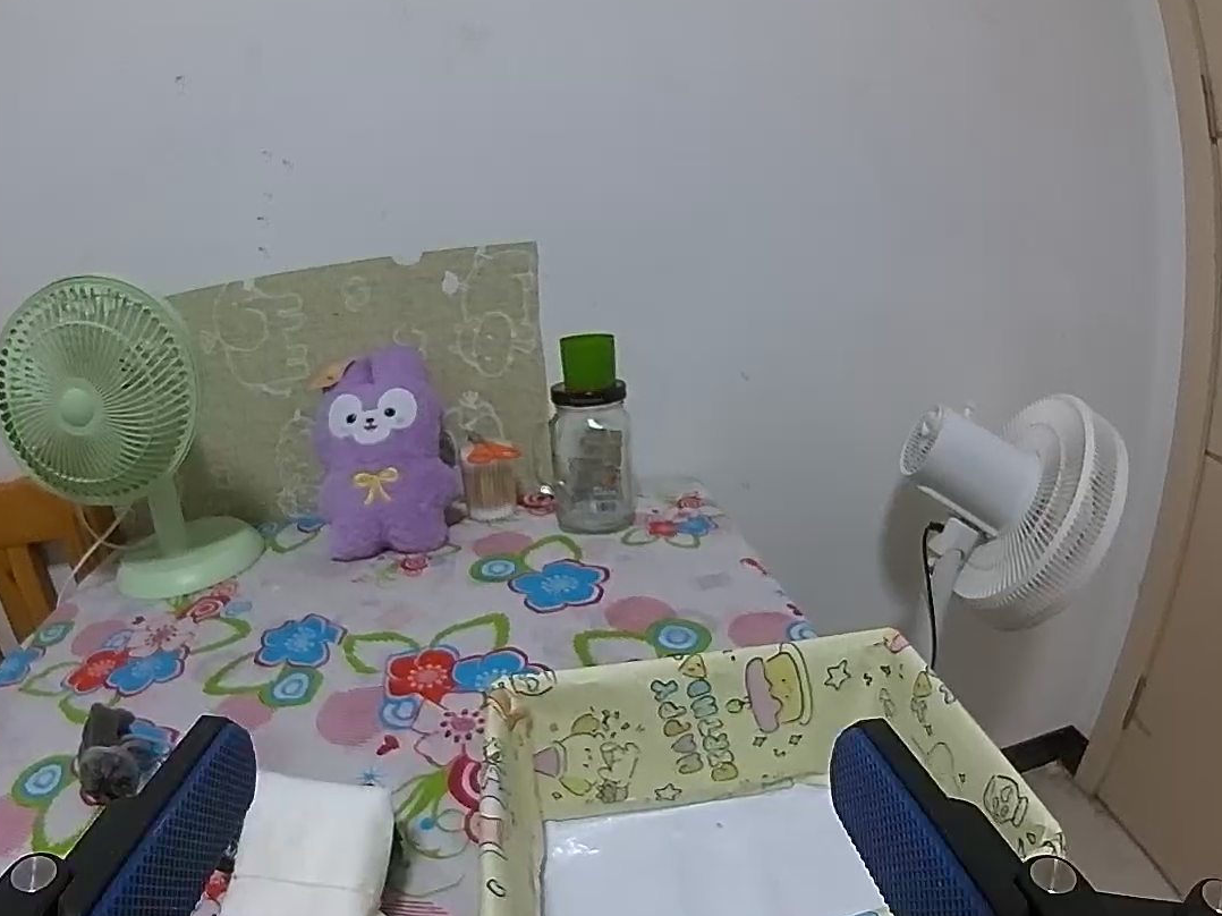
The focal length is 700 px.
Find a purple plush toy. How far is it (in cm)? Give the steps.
Location: (383, 452)
Opposite edges: (317, 459), (441, 445)
Span in the image = sqrt((441 - 317)**2 + (459 - 445)**2) = 125 px
True span ~ 12.7 cm
Depth = focal length * true span / span in the image = 700 * 12.7 / 125 = 71.1 cm
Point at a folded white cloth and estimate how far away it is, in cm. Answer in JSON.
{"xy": [312, 855], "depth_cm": 26.8}
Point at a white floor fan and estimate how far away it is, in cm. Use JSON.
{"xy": [1018, 509], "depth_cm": 64.8}
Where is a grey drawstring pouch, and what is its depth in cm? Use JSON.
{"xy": [111, 753], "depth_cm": 35.0}
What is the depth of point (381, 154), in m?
0.66
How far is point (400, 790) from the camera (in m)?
0.37
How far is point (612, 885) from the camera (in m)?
0.29
